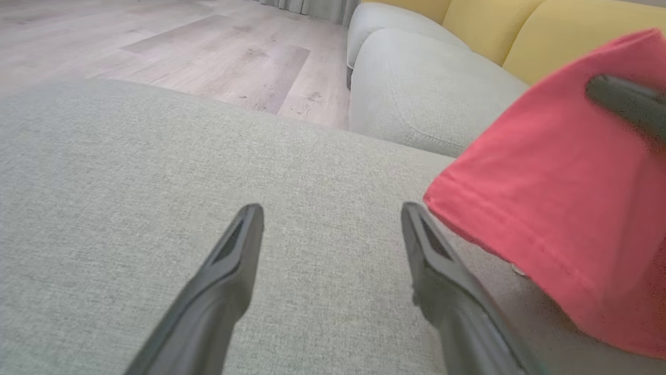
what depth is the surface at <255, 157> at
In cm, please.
29.9
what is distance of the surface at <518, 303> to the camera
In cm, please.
22.6
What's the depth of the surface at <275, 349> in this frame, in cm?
16.4
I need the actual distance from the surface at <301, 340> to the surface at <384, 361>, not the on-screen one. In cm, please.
4.2
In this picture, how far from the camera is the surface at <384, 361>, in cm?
17.2
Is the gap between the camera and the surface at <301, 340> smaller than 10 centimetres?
No
